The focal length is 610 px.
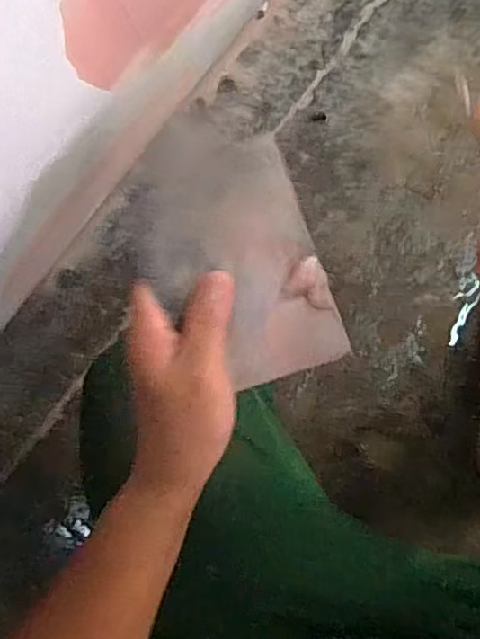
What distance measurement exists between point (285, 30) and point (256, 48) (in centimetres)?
4.8

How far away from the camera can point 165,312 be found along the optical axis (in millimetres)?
349

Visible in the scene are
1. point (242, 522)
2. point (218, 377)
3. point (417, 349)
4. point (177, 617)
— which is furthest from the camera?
point (417, 349)

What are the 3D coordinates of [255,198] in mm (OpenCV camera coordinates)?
(9, -70, 346)

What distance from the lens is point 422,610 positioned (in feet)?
1.489

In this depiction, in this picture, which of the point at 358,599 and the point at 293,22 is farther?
the point at 293,22

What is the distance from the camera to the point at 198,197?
0.337 metres

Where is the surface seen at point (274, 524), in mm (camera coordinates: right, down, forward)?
(28, 169, 515)

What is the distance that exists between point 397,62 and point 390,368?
436 mm

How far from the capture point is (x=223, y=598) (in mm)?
468

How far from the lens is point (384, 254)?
33.54 inches

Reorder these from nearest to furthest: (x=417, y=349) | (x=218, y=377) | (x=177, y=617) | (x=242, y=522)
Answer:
(x=218, y=377) → (x=177, y=617) → (x=242, y=522) → (x=417, y=349)

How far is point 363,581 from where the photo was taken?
478 millimetres

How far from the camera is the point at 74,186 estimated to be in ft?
1.442

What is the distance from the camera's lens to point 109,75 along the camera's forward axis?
0.341m

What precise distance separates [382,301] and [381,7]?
424mm

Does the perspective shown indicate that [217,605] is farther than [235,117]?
No

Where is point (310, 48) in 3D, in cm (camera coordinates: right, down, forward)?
(10.2, -39.2, 86.4)

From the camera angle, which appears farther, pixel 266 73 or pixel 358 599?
pixel 266 73

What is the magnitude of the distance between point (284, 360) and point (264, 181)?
11.0 centimetres

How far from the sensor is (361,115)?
864mm

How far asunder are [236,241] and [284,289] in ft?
0.135

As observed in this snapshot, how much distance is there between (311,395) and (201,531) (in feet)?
1.254
